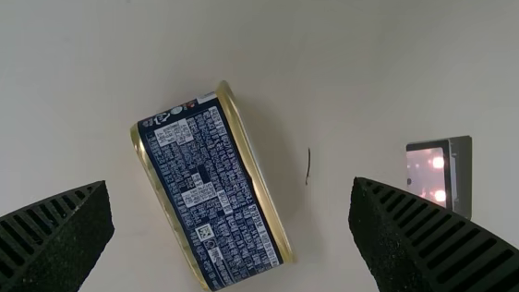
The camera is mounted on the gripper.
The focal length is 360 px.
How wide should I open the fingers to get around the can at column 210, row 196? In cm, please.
Approximately 4.8 centimeters.
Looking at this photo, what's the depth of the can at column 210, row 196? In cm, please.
That's 16.9 centimeters.
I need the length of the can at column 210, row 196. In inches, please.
My estimate is 3.5 inches.
